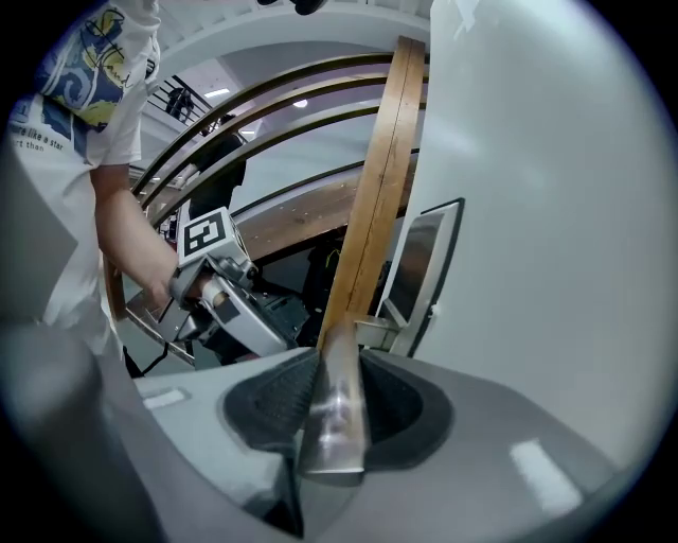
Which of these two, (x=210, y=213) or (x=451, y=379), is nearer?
(x=451, y=379)

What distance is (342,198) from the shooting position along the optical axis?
63.6cm

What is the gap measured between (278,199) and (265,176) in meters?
0.378

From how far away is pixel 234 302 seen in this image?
13.7cm

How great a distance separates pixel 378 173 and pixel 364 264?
0.313 meters

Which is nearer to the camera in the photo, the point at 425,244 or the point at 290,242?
the point at 425,244

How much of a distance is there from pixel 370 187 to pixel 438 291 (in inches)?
19.06

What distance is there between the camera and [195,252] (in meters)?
0.135

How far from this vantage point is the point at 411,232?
6.23 inches

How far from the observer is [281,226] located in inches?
25.94

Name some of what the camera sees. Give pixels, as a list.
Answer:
- handle [337,425]

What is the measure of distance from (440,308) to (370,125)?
2553mm

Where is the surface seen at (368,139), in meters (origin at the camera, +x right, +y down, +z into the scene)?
(0.360, -1.702, 1.727)

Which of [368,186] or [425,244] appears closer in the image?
[425,244]

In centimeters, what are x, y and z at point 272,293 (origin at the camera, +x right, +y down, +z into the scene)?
(-39.3, 13.3, 88.4)

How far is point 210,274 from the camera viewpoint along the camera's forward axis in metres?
0.147

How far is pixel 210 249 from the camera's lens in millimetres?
139

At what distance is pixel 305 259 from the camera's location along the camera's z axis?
1431mm
